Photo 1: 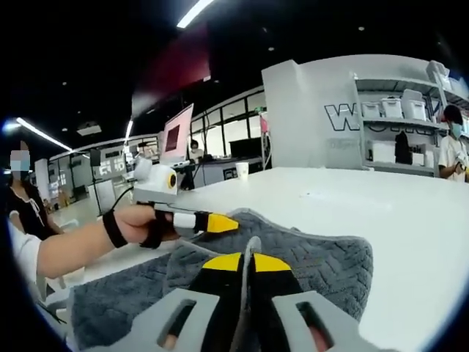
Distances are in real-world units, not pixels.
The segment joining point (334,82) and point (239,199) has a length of 277.2 cm.
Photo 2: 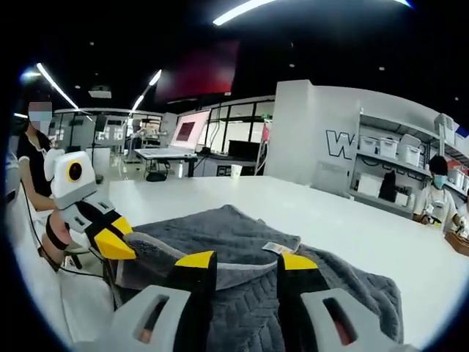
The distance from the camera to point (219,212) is 40.8 cm.
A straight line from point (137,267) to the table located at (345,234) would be 48.6 cm long.
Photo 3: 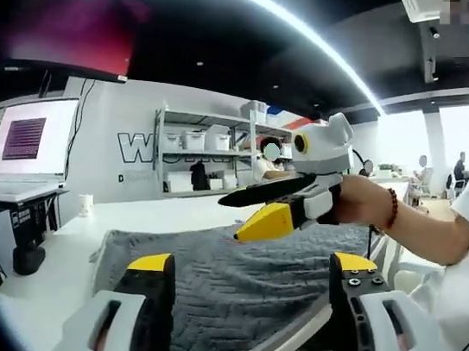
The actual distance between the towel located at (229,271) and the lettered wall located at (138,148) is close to 282.7 cm.
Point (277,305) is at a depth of 14.1 cm.
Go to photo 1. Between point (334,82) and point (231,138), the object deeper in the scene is point (231,138).
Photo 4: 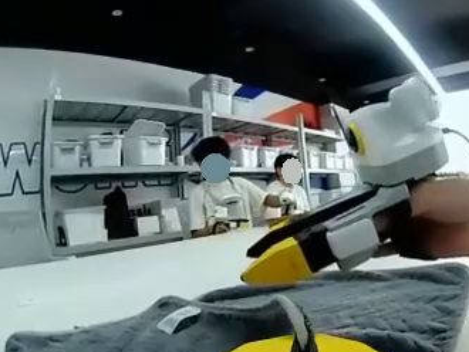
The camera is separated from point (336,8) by 276.2 cm.
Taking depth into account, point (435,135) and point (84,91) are 317.7 cm apart.
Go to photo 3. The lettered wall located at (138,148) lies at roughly 256.2 cm from the camera.
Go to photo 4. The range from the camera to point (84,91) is 273.0 cm.
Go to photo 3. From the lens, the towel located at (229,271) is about 22.4 cm away.
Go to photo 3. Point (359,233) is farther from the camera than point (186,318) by 17.0 cm.
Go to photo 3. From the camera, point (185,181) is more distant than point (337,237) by 233.7 cm.
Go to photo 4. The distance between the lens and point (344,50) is 362.9 cm.
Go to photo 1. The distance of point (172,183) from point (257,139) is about 300.9 cm.
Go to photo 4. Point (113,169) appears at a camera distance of 225.4 cm.
